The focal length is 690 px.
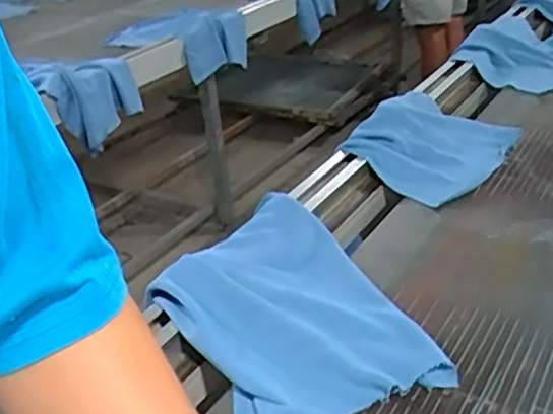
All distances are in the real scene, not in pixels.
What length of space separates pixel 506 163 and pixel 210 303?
54.0 cm

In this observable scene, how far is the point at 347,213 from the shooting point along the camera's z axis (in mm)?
909

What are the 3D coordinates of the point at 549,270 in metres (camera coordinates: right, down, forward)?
(0.299, 0.070, 0.759)

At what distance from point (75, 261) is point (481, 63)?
129.0cm

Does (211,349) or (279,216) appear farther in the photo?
(279,216)

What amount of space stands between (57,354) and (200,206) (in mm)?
2158

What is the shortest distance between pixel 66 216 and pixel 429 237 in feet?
1.907

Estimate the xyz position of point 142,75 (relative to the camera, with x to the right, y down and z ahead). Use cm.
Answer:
(-36.1, -35.5, 186.1)

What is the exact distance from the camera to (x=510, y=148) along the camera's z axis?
1.061 m

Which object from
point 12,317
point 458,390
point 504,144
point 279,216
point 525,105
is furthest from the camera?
point 525,105

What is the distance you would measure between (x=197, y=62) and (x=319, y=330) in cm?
123.7

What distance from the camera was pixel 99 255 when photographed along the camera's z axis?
36.3cm

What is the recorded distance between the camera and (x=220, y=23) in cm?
180.6

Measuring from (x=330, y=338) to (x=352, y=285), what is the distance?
3.58 inches

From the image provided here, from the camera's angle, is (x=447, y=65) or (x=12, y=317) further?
(x=447, y=65)

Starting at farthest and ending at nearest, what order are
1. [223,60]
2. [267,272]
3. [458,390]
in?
[223,60]
[267,272]
[458,390]

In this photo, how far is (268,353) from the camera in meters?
0.626

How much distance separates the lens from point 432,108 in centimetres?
112.2

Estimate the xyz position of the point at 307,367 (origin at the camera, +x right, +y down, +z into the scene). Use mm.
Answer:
(28, 144, 619)

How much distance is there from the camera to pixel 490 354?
2.073 ft

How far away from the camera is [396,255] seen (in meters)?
0.844

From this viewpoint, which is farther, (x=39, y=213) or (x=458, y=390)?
(x=458, y=390)

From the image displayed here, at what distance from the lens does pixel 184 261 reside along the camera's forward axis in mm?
707
